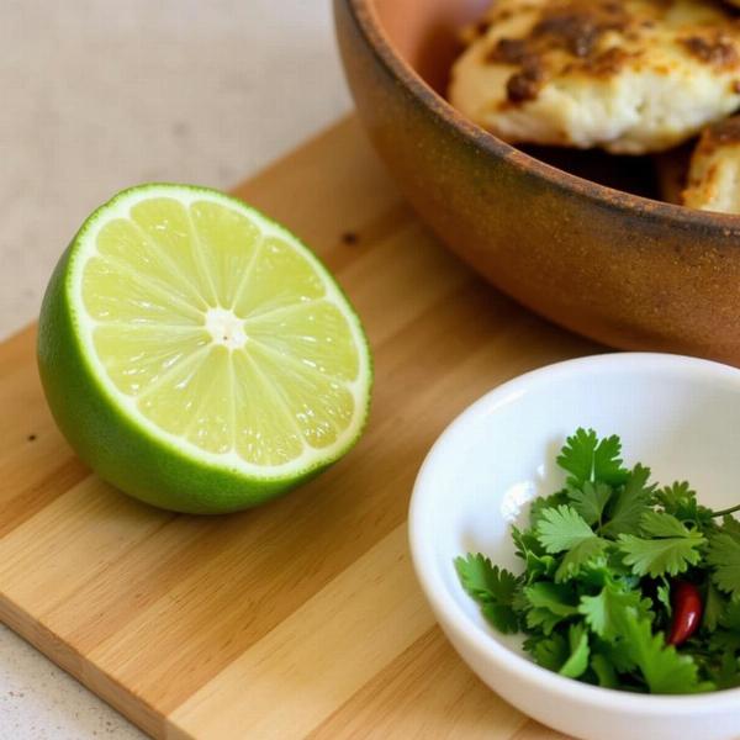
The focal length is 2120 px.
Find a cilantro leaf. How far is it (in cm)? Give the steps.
Location: (659, 660)
Opposite edges: (624, 619), (692, 692)
Size in pixels = √((692 - 624)² + (692 - 619)²) = 100 px
Real size ≈ 1.4 cm
Depth = focal length × real size / size in pixels = 2120 × 1.4 / 100 = 29.7 cm
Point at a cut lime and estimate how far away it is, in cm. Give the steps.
Location: (199, 350)
Opposite edges: (70, 244), (332, 461)
Size in pixels = √((332 - 70)² + (461 - 244)²) = 340 px
Real size ≈ 5.5 cm
Depth = focal length × real size / size in pixels = 2120 × 5.5 / 340 = 34.3 cm
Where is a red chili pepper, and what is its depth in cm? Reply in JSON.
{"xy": [685, 612], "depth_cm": 31.4}
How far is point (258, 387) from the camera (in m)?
0.341
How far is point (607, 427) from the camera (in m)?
0.346
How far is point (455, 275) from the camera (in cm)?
40.0
